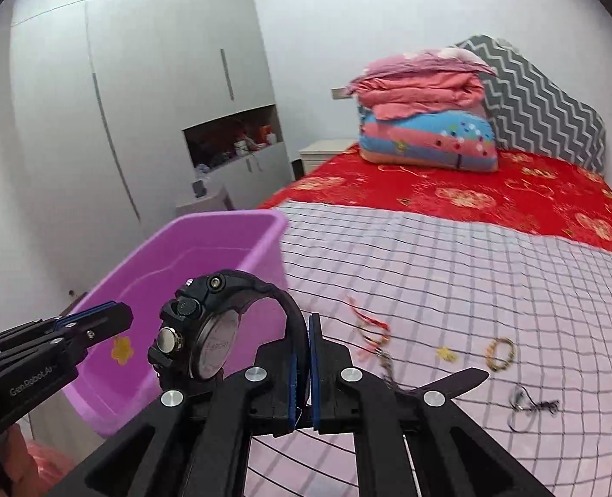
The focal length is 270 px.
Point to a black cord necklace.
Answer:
(532, 404)

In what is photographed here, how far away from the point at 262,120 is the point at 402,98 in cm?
169.6

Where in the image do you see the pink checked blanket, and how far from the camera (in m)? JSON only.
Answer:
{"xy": [493, 278], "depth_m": 0.437}

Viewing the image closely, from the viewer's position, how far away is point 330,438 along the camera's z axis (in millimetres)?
261

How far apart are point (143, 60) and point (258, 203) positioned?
60.59 inches

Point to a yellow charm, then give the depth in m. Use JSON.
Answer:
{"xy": [446, 352], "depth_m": 0.334}

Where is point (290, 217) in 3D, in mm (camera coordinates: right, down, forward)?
(-45, -95, 796)

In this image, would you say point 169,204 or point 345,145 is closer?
point 169,204

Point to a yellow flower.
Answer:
[121,350]

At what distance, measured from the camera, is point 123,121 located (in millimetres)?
1142

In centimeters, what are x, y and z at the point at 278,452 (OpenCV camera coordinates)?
(-3.3, 24.8, 25.1)

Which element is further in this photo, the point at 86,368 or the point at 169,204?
the point at 169,204

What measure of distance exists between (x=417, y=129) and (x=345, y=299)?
85.5 cm

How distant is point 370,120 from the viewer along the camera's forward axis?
3.444ft

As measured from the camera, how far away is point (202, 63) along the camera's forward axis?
1.457 metres

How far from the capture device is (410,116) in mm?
951

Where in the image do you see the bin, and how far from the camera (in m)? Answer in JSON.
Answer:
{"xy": [231, 243], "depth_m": 0.441}

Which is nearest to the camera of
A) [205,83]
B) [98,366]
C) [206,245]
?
[98,366]

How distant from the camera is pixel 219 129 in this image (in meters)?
2.089

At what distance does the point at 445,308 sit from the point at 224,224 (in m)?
0.405

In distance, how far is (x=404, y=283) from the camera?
0.476 m

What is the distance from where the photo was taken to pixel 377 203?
0.801 meters

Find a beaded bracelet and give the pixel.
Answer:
(499, 353)
